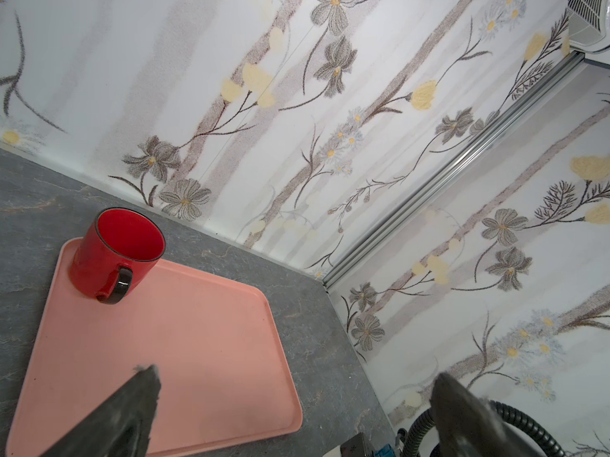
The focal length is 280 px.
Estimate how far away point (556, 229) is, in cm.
66.8
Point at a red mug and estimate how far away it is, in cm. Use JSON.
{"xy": [126, 260], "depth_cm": 32.5}
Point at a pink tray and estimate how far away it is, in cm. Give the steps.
Location: (192, 322)
Edge pixels: (31, 356), (278, 337)
Apparent span = √((278 - 31)² + (356 - 337)²) = 248 px
Real span ≈ 37.8 cm
Depth = focal length · real span / apparent span = 280 · 37.8 / 248 = 42.7 cm
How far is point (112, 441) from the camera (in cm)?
7.1
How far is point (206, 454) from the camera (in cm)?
33.4
